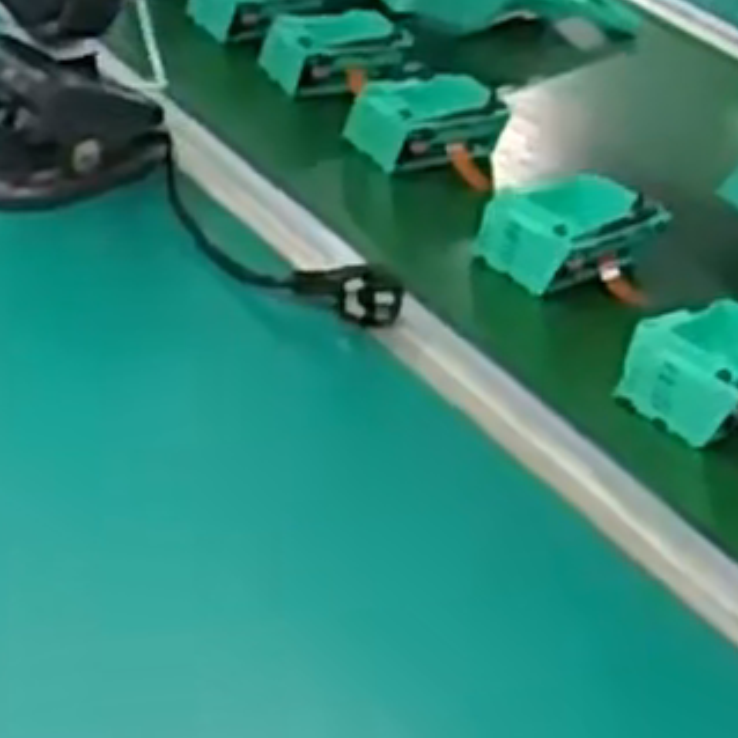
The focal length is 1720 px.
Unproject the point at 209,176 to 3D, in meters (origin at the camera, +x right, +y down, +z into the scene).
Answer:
(-0.090, -0.108, 0.976)

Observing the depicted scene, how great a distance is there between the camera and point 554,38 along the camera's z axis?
51.08 inches

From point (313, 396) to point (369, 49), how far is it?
14.12 inches

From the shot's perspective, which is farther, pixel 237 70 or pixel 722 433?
pixel 237 70

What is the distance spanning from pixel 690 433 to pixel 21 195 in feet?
1.298

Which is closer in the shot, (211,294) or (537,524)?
(537,524)

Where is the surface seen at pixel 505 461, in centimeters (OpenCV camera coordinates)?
(6.0, 4.1, 75.6)

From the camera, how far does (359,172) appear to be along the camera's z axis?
1.064 meters

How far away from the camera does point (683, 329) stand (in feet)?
2.702

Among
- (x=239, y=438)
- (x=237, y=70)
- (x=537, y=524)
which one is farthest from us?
(x=237, y=70)

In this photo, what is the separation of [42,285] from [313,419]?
17.1 cm

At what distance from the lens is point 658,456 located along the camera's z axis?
0.823 m

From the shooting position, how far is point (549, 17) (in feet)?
4.344

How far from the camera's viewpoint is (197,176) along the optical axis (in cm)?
97.5

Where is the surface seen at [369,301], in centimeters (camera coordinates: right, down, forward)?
(0.0, -3.3, 84.2)

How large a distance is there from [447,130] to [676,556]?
1.317ft

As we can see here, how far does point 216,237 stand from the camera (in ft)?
3.018

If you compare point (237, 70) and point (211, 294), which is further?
point (237, 70)

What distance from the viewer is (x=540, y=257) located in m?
0.892

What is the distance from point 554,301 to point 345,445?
0.174 m

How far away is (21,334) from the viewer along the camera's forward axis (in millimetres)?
862

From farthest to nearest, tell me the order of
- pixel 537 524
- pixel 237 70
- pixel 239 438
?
1. pixel 237 70
2. pixel 239 438
3. pixel 537 524

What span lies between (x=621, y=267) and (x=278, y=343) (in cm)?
19.9
